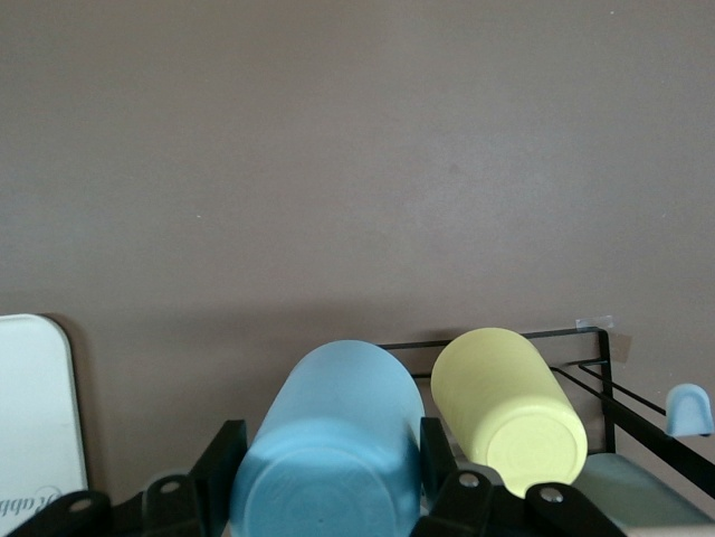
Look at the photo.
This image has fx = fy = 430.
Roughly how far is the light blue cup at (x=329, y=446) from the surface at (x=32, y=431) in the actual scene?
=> 389 millimeters
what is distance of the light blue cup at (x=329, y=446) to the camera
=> 130 millimeters
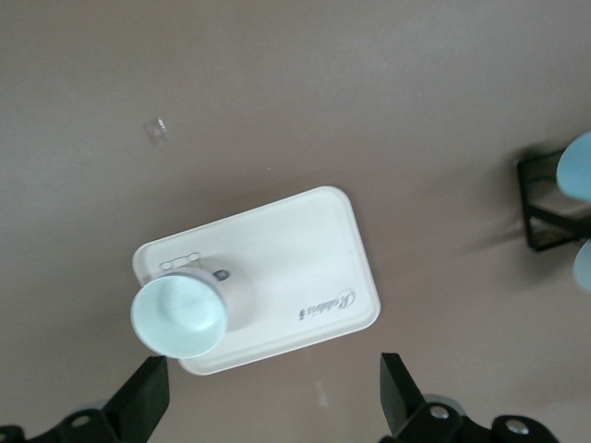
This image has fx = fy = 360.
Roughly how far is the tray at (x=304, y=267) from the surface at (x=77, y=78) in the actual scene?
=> 368 millimeters
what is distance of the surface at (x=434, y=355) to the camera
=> 545 millimeters
